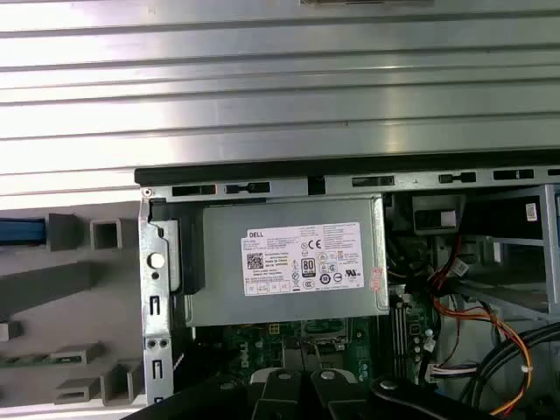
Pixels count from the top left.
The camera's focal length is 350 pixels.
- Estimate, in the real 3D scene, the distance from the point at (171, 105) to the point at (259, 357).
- Approx. 28.8 cm
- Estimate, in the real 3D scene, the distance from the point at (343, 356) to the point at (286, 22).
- Approx. 37.1 cm
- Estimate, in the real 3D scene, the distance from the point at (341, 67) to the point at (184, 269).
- Approx. 29.6 cm
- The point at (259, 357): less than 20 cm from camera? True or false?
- False
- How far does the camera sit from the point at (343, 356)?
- Approx. 35.9 cm
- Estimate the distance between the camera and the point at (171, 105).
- Approx. 38.3 cm
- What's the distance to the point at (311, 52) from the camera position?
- Approx. 38.8 cm
